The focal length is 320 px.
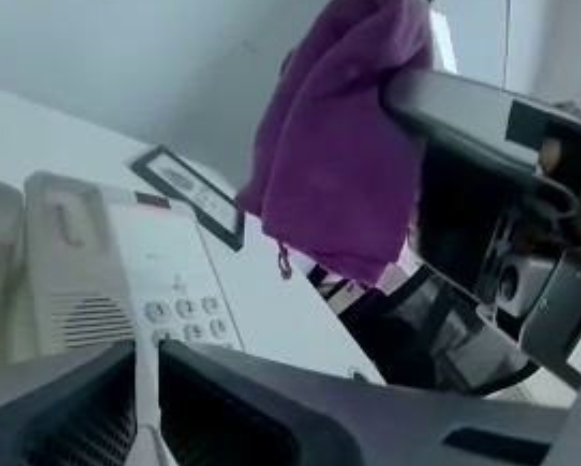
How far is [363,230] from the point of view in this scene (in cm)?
16.7

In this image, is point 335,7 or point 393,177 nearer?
point 335,7

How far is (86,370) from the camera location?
0.246 feet

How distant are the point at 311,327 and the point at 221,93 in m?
0.616

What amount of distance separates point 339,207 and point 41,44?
1.969 feet

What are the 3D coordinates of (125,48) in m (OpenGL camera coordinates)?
(-0.307, 0.376, -0.524)

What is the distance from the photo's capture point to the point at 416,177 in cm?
16.7

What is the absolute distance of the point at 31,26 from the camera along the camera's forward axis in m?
0.359

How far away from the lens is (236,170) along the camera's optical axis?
1.071 metres

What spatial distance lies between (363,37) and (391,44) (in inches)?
0.50

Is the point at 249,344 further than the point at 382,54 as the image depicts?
Yes

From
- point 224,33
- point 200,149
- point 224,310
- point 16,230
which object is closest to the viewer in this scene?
point 16,230

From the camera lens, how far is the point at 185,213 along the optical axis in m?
0.279

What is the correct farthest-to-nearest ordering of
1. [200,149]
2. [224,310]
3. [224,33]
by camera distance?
[200,149]
[224,33]
[224,310]

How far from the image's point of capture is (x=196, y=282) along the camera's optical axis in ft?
0.801

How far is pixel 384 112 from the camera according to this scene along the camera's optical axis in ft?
0.524

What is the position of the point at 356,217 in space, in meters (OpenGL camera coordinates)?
(0.032, 0.007, -0.166)

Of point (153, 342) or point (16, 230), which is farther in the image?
point (153, 342)

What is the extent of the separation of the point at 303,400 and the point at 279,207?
0.322 ft

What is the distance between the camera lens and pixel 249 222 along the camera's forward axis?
2.010 feet

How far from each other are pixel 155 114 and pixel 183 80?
0.109 metres

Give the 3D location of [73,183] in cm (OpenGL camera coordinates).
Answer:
(-14.3, 3.1, -18.2)

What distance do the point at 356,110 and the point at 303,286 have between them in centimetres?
44.6
